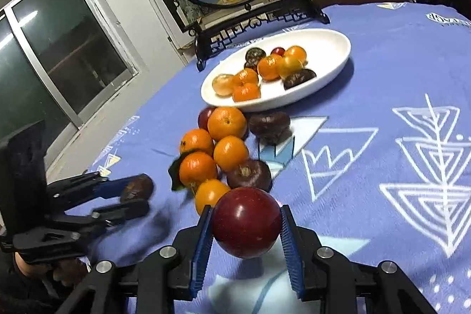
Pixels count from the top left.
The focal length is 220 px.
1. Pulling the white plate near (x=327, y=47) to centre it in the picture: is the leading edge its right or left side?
left
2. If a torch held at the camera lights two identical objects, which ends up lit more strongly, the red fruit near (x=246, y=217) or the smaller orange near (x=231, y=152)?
the red fruit
